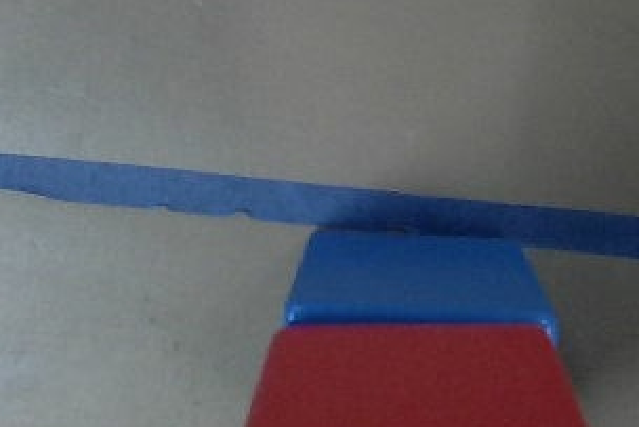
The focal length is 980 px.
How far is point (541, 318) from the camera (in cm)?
17.6
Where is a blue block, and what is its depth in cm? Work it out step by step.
Position in the image: (358, 276)
Opposite edges: (298, 274), (541, 291)
Span in pixels = sqrt((541 - 298)^2 + (291 - 274)^2) = 244 px
Physical span: about 4.8 cm
Depth = focal length * physical span / span in pixels = 980 * 4.8 / 244 = 19.3 cm
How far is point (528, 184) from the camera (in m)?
0.218
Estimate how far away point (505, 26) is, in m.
0.211
